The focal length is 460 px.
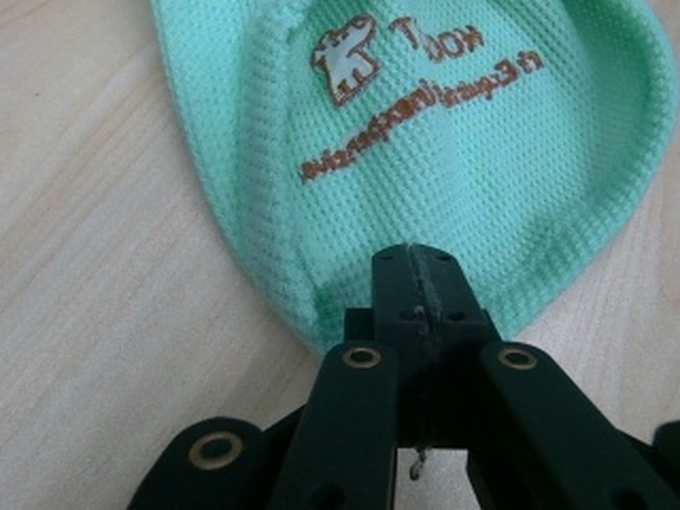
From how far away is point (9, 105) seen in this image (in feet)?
0.392

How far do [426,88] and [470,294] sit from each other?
0.181ft

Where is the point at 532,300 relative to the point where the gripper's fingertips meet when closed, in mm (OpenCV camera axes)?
(24, 2, -16)

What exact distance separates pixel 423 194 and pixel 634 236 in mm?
74

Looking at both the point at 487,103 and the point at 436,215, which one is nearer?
the point at 436,215

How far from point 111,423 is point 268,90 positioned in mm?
78

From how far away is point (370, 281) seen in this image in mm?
97

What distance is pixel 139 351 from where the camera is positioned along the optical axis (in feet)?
0.341

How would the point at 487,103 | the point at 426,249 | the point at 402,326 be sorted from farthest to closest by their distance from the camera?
1. the point at 487,103
2. the point at 426,249
3. the point at 402,326

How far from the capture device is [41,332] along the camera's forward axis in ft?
0.338

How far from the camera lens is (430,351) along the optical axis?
0.075 metres

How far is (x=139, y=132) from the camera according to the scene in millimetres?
121

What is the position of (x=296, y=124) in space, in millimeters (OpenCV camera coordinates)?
(-10, -31, 109)

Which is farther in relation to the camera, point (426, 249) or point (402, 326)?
point (426, 249)

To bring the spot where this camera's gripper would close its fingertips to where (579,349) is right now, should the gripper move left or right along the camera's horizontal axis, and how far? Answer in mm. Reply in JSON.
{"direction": "right", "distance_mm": 45}

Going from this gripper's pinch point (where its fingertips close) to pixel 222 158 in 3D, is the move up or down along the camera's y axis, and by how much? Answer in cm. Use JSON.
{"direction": "up", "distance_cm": 2.8}

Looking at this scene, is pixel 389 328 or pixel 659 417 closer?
pixel 389 328

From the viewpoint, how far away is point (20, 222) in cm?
11.0

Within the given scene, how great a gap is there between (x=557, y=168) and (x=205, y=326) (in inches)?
3.84

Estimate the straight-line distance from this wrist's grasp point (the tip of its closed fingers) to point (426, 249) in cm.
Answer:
1.9

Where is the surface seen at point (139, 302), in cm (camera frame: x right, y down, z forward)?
(-4.5, 1.1, 10.7)

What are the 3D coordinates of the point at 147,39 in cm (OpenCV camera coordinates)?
(-5.3, -6.0, 13.1)

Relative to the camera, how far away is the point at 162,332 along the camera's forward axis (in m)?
0.106

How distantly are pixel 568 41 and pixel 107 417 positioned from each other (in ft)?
0.528

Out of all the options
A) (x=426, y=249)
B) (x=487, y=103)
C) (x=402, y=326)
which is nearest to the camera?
(x=402, y=326)

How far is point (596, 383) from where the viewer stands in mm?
114
